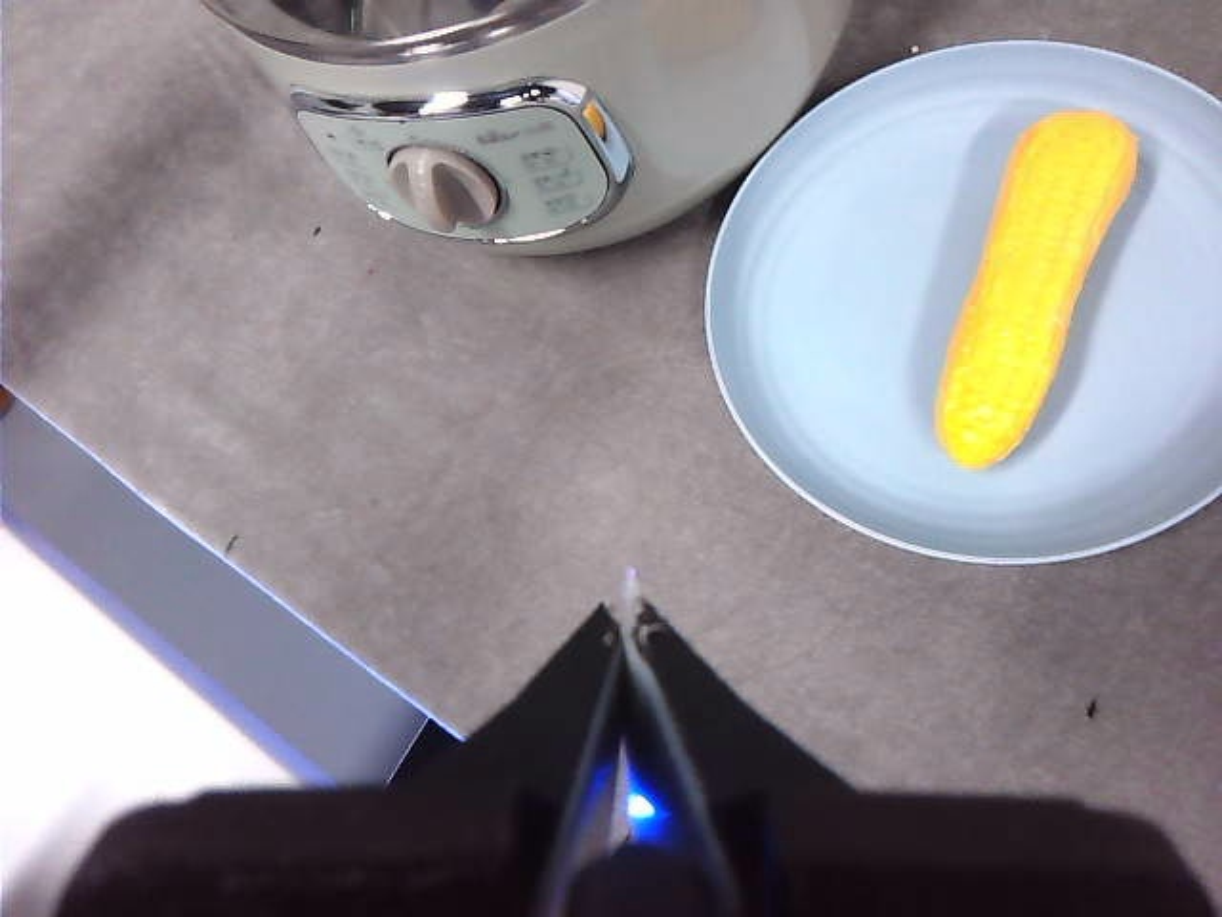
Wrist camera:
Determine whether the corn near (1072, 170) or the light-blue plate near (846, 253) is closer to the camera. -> It's the corn.
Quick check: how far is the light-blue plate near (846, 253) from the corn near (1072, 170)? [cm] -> Around 8.3 centimetres, point to point.
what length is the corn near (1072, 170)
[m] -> Best guess, 0.129 metres.
